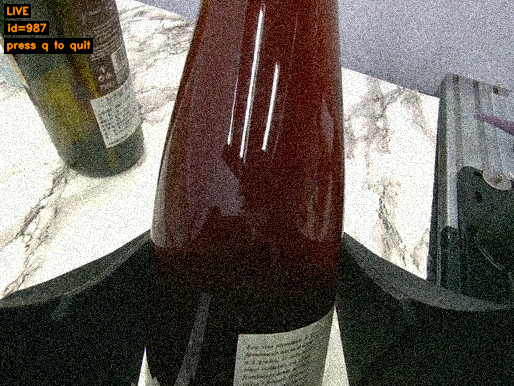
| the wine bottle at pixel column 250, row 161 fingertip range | 3 in. |
